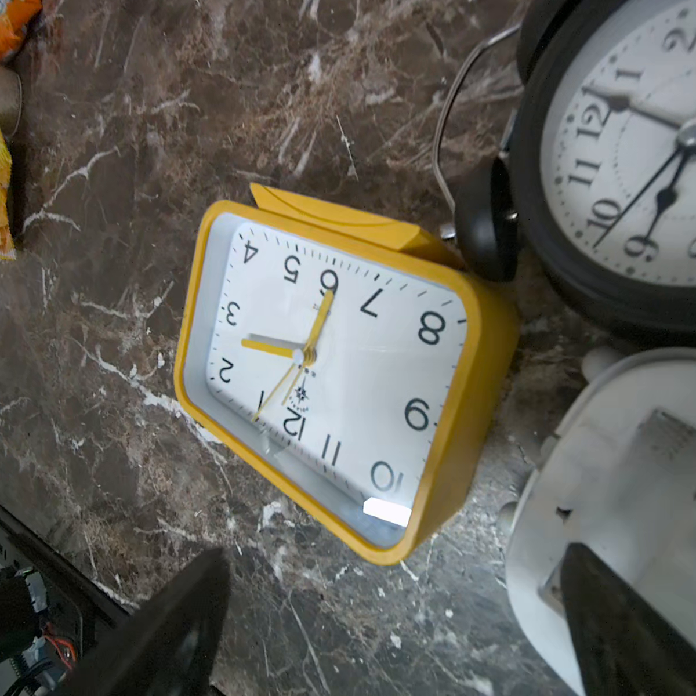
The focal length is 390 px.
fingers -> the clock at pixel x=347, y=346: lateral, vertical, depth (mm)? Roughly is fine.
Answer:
About 19 mm left, 18 mm up and 75 mm forward.
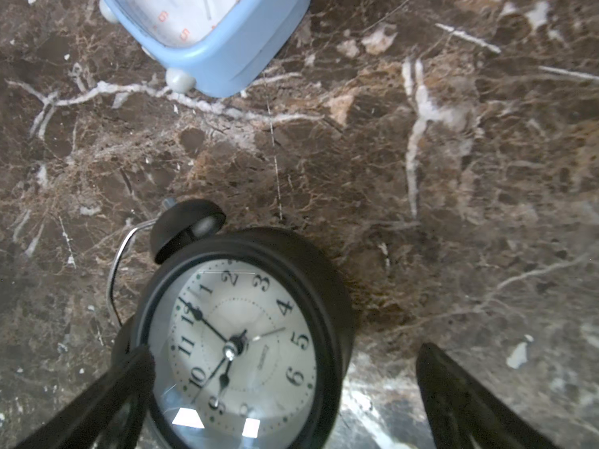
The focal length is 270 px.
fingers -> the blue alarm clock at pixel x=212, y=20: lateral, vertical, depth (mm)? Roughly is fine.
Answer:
About 33 mm left, 103 mm up and 79 mm forward.
